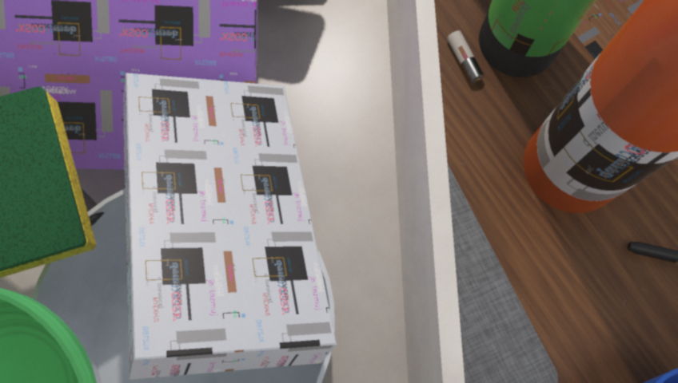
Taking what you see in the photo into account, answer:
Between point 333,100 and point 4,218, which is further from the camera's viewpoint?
point 333,100

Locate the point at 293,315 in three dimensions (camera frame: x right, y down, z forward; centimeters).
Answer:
(-2.6, 7.0, 36.4)

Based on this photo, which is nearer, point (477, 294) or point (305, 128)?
point (477, 294)

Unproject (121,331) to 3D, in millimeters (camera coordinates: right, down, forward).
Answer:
(-178, 114, 525)

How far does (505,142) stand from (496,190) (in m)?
0.05

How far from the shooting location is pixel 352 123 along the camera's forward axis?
58.5cm

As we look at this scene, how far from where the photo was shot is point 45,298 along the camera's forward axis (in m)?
0.43

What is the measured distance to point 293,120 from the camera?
585 millimetres

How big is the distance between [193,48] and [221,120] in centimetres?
9.5

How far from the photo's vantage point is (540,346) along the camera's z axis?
1.749ft

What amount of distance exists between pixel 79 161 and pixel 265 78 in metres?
0.18

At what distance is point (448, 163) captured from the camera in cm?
57.9

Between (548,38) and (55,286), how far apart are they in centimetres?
42.8

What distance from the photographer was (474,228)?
56.1cm

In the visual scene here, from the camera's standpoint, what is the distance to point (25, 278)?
0.54 meters

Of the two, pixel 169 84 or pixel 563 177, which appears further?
pixel 563 177

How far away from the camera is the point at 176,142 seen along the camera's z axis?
15.98 inches

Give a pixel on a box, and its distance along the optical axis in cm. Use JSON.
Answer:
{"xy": [217, 231], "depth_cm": 37.9}
